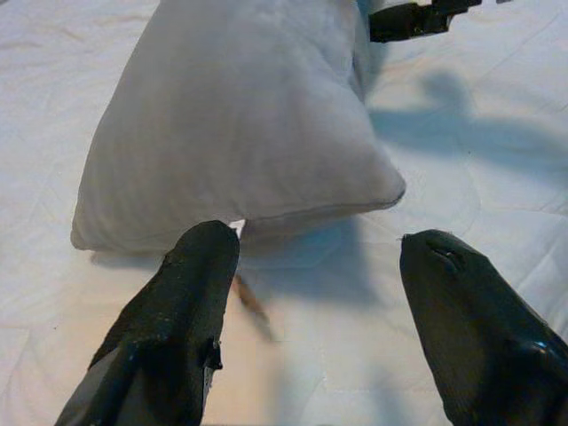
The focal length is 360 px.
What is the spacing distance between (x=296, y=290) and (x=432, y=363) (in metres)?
0.175

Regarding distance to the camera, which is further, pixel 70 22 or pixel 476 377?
pixel 70 22

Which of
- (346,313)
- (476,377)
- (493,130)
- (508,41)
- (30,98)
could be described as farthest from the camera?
(30,98)

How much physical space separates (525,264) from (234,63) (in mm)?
234

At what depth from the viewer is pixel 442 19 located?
0.279 metres

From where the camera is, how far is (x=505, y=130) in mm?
309

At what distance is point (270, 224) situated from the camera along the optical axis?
0.661 ft

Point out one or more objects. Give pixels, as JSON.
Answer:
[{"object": "small tag", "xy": [238, 226]}]

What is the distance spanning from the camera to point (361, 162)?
0.528 feet

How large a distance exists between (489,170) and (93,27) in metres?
0.621

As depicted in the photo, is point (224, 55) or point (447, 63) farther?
point (447, 63)

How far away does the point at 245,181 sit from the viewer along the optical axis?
0.186 meters

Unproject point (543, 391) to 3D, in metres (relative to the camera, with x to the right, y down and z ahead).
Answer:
(0.040, 0.028, 0.057)

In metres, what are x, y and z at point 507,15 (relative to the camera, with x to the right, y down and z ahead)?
(0.238, -0.215, 0.390)

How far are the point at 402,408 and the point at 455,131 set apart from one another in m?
0.226

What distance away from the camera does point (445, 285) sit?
7.6 centimetres

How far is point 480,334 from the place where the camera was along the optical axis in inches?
2.53

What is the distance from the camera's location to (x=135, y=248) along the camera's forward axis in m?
0.253
